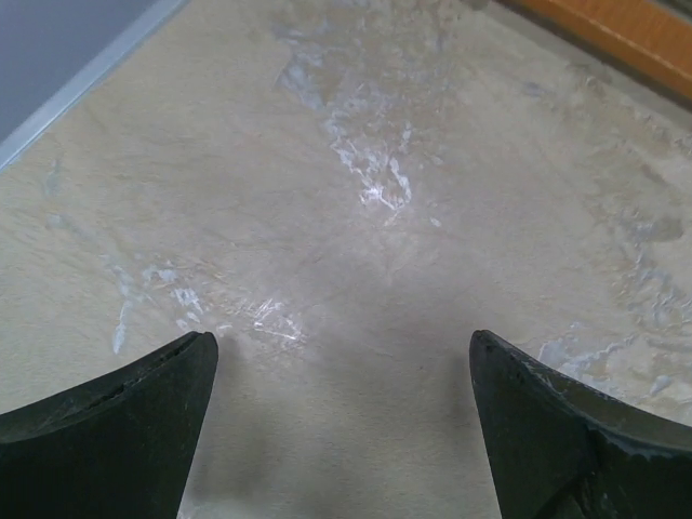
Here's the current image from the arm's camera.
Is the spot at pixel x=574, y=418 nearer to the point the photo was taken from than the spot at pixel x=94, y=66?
Yes.
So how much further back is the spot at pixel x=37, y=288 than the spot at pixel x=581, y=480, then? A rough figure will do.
10 cm.
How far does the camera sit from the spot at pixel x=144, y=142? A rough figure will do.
18 cm.
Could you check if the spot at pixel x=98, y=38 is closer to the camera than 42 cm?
Yes.
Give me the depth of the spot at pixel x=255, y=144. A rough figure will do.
18 cm.
